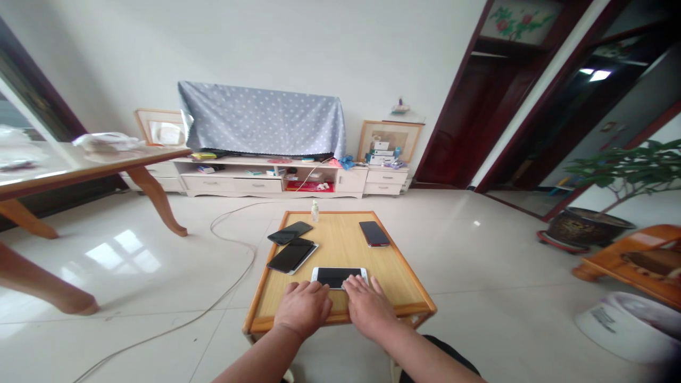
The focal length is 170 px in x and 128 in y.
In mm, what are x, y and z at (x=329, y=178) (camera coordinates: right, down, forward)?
(-158, -299, 2147)

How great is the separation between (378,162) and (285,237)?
5.022ft

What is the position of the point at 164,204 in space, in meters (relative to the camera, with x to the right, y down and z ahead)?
(-1.147, 0.067, 1.097)

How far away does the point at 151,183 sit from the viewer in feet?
3.236

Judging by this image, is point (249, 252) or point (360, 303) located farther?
point (249, 252)

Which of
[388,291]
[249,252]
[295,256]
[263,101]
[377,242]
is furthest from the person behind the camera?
[263,101]

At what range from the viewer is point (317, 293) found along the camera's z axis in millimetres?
373

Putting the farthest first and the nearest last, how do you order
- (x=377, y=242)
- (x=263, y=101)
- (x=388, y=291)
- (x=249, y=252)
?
(x=263, y=101) > (x=249, y=252) > (x=377, y=242) > (x=388, y=291)

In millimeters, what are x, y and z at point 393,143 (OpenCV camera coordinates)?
(626, -852, 2054)

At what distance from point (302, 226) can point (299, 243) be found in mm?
125

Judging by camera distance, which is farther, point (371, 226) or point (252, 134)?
point (252, 134)

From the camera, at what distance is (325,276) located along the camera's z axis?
1.771 feet

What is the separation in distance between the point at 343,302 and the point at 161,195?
132.9 cm

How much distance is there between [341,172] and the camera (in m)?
1.790

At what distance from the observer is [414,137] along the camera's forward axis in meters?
2.051

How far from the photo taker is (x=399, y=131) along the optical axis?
1.942 meters

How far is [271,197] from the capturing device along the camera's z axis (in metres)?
1.890

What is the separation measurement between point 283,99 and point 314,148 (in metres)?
0.581

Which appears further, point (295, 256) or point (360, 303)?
point (295, 256)

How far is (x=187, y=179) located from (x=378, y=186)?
209.2cm

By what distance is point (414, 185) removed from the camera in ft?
7.726

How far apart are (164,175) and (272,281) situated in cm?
219.7

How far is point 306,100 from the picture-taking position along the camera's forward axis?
1487 millimetres
